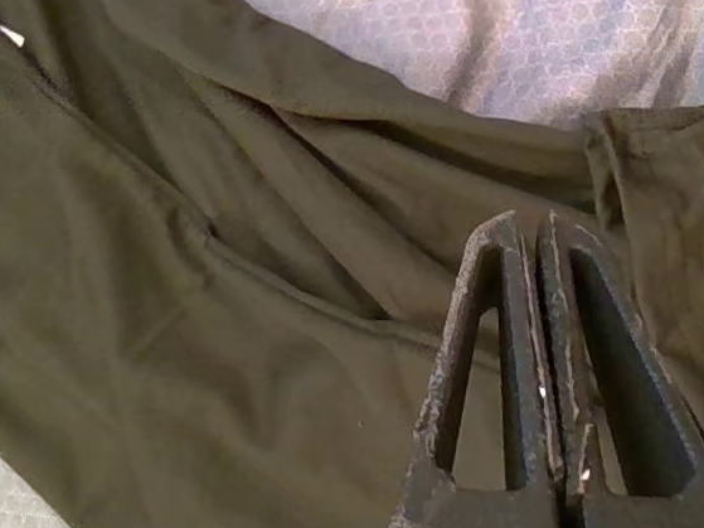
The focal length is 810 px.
Operator: Quick one: depth of the spot at pixel column 265, row 233? [cm] Use a full sentence.
Robot: The scene depth at the spot at pixel column 265, row 233 is 33.2 centimetres.
Operator: Is the spot at pixel column 83, row 80 located more distant from the camera compared to the spot at pixel column 436, row 282? Reply YES or NO.
Robot: YES
Operator: How far from the camera would you say the spot at pixel column 74, row 175 is? [cm] Use a full sentence.
Robot: The spot at pixel column 74, row 175 lies at roughly 36.0 centimetres from the camera.
Operator: what depth is the spot at pixel column 233, row 120 at
[cm] Use a full sentence.
Robot: The spot at pixel column 233, row 120 lies at roughly 33.0 centimetres from the camera.
